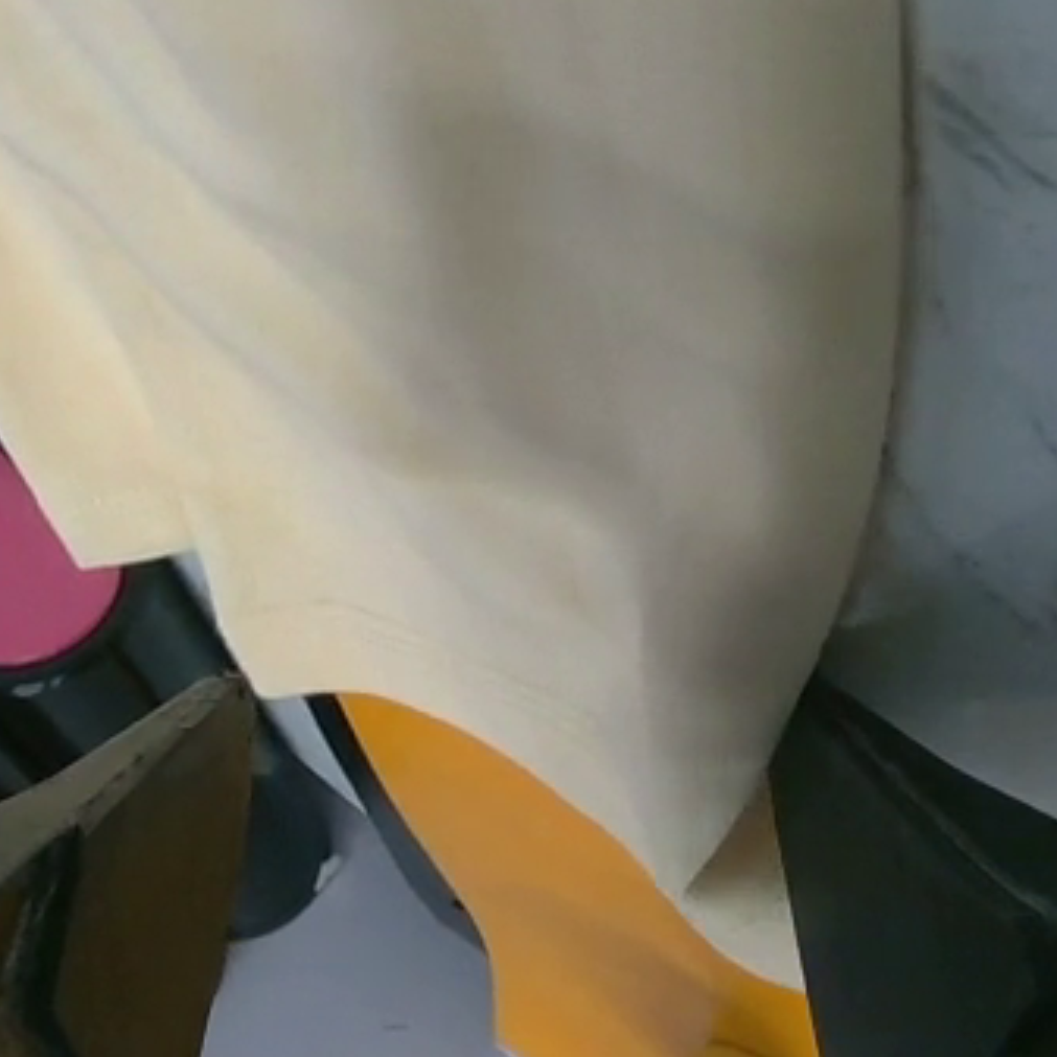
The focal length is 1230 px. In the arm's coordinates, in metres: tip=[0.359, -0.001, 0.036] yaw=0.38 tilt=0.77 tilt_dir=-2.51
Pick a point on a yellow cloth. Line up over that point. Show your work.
Yellow cloth: pixel (374, 177)
Spot straight below the gripper: (585, 618)
Offset right in the picture ≈ -0.030 m
Offset up in the picture ≈ 0.054 m
Picture right, in the arm's axes = (cos(yaw), sin(yaw)) = (cos(0.38), sin(0.38)) = (0.929, 0.371)
Picture up, in the arm's axes = (-sin(yaw), cos(yaw)) = (-0.371, 0.929)
Move = offset right × picture right + offset up × picture up = -0.030 × (0.929, 0.371) + 0.054 × (-0.371, 0.929) = (-0.048, 0.039) m
New position = tip + move = (0.359, -0.001) + (-0.048, 0.039) = (0.311, 0.038) m
Length of the move = √((-0.048)² + 0.039²) = 0.062 m
Lined up before moving (within 0.02 m)? 0.062 ≥ 0.02, so no
